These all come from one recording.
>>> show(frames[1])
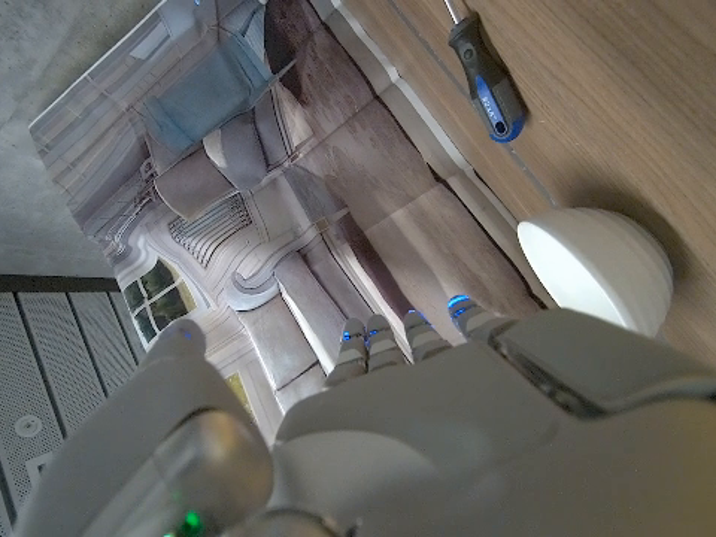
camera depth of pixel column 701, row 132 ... 20 centimetres
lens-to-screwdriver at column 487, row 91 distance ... 33 centimetres
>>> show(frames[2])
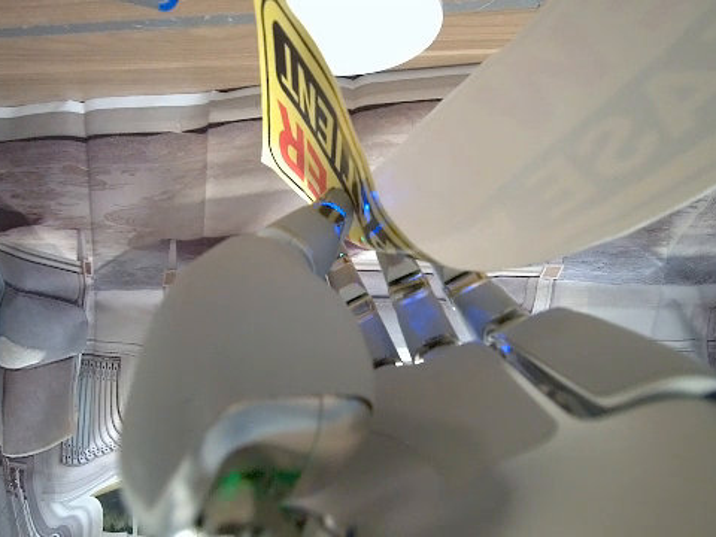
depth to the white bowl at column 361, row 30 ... 27 centimetres
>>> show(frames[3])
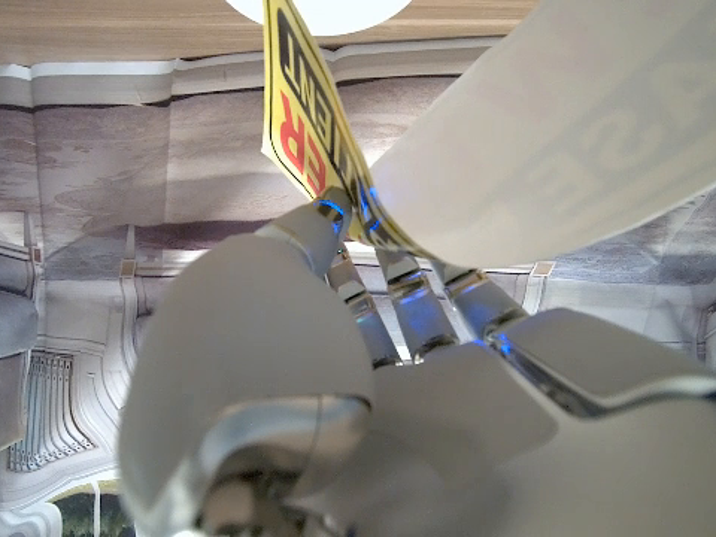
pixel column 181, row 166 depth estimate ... 45 centimetres
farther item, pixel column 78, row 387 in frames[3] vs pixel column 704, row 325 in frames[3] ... Pixel column 704, row 325 in frames[3]
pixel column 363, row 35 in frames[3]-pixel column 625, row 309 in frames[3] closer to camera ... Pixel column 363, row 35 in frames[3]
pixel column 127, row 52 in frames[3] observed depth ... 44 centimetres
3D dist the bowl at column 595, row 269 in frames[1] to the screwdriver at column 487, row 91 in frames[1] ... 18 centimetres
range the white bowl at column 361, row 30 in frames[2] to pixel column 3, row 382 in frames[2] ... 82 centimetres
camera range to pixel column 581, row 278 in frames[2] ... 55 centimetres
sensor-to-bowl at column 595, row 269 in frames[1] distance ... 26 centimetres
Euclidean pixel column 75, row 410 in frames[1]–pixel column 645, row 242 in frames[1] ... 168 centimetres
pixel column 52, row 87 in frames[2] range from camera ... 47 centimetres
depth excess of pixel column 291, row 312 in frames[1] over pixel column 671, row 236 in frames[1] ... 40 centimetres
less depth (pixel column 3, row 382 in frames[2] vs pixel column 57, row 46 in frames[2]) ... Pixel column 57, row 46 in frames[2]
